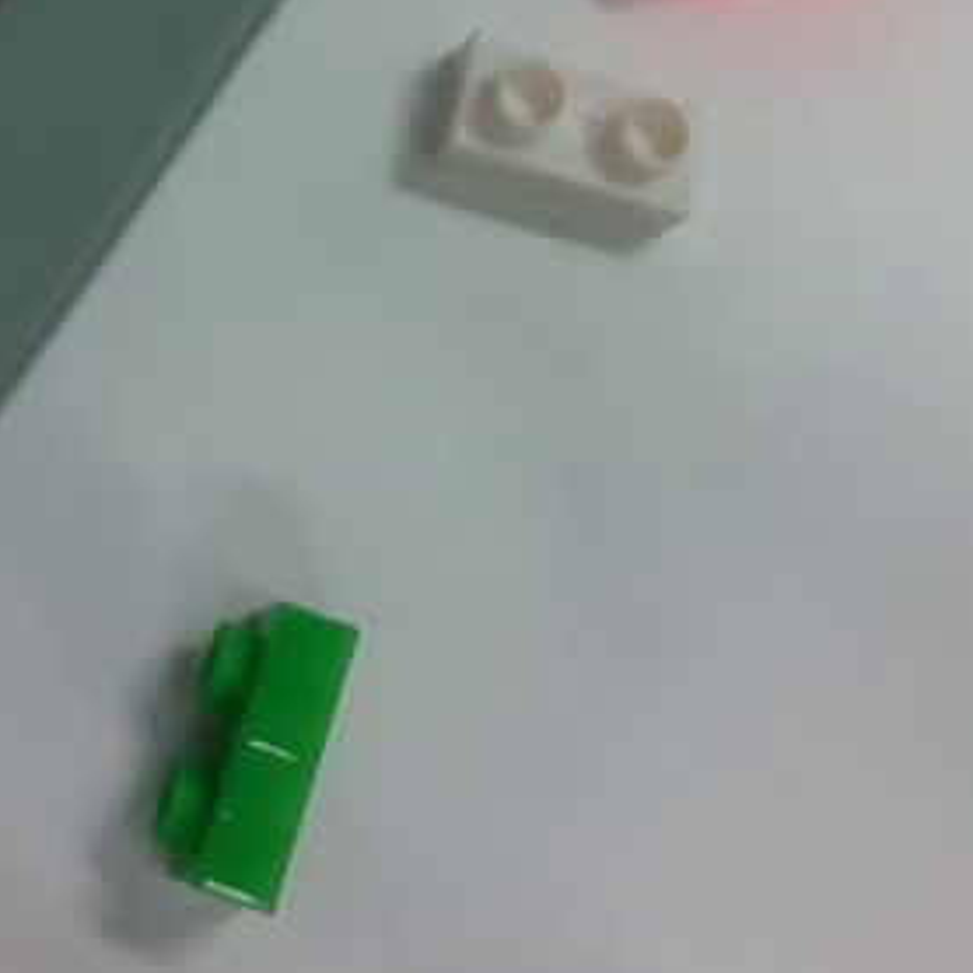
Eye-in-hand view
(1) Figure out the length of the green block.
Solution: approximately 3.1 cm
